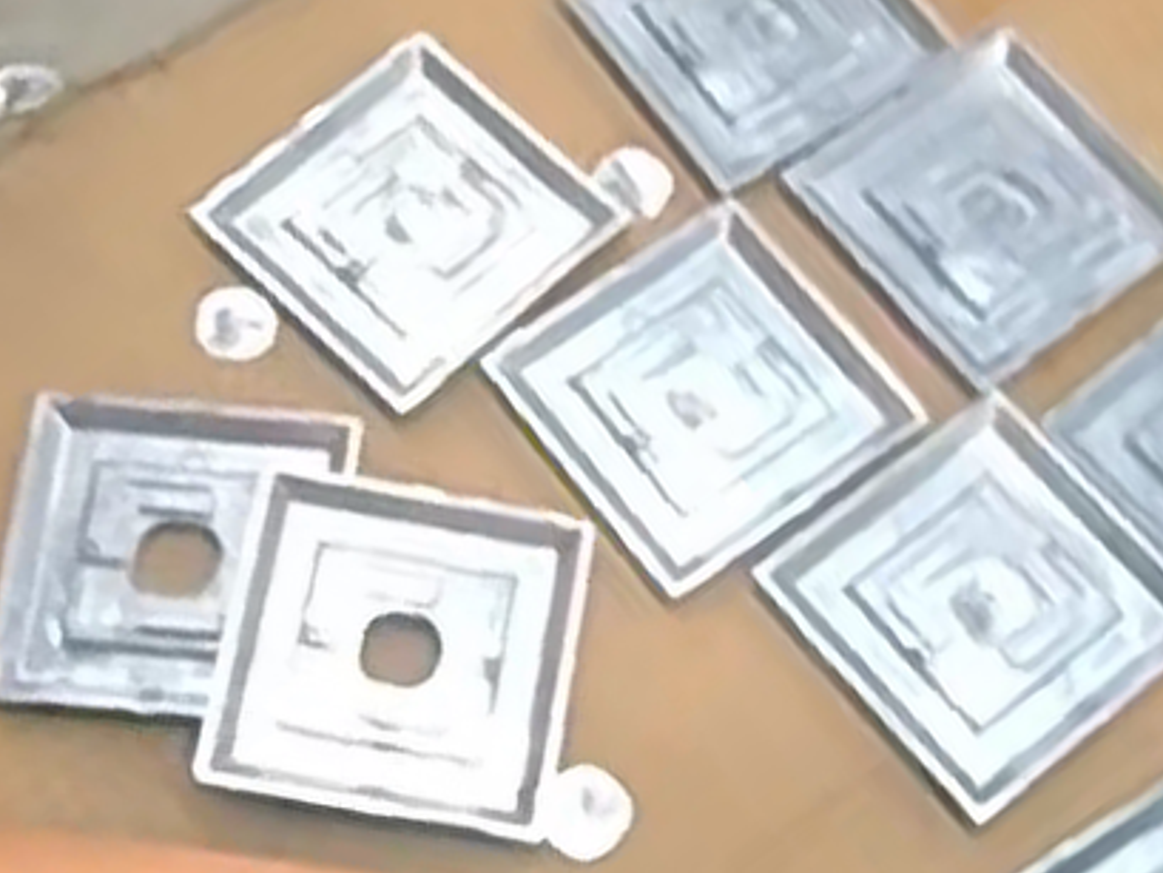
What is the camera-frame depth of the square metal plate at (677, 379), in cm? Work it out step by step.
Edges: (609, 270), (805, 520)
True size across the view ≈ 9.0 cm
Size in pixels = √((805 − 609)² + (520 − 270)²) = 318 px
Focal length ≈ 2050 px
Depth = focal length × true size / size in pixels = 2050 × 9.0 / 318 = 58.0 cm
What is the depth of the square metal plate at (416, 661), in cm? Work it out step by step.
Edges: (223, 641), (569, 706)
True size across the view ≈ 9.4 cm
Size in pixels = √((569 − 223)² + (706 − 641)²) = 352 px
Depth = focal length × true size / size in pixels = 2050 × 9.4 / 352 = 54.7 cm
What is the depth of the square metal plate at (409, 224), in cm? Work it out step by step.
Edges: (309, 110), (521, 322)
True size across the view ≈ 8.8 cm
Size in pixels = √((521 − 309)² + (322 − 110)²) = 300 px
Depth = focal length × true size / size in pixels = 2050 × 8.8 / 300 = 60.1 cm
